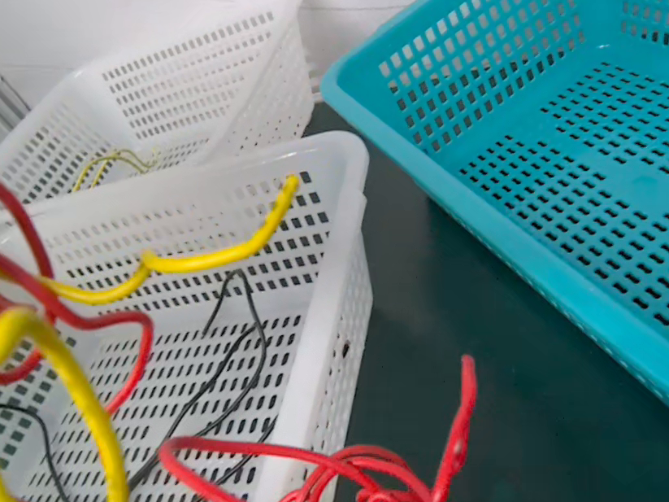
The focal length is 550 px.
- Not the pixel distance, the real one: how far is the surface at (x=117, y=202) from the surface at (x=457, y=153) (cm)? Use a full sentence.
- The distance separating the surface at (x=117, y=202) and the surface at (x=457, y=153) is roughly 26.5 cm.
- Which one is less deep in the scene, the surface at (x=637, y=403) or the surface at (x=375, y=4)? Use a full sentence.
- The nearer to the camera, of the surface at (x=637, y=403) and the surface at (x=375, y=4), is the surface at (x=637, y=403).
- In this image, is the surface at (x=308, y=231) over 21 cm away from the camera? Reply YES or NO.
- YES
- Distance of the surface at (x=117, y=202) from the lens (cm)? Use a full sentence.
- The surface at (x=117, y=202) appears at a camera distance of 42.1 cm.
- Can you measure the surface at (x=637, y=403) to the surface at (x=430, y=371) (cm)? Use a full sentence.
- The 3D distance between the surface at (x=637, y=403) and the surface at (x=430, y=371) comes to 11.8 cm.
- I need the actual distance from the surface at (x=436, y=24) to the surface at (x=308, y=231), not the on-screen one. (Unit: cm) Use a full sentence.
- The segment joining the surface at (x=436, y=24) and the surface at (x=308, y=231) has a length of 17.9 cm.
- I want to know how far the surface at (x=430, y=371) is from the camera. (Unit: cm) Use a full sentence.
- The picture puts the surface at (x=430, y=371) at a depth of 33.3 cm.
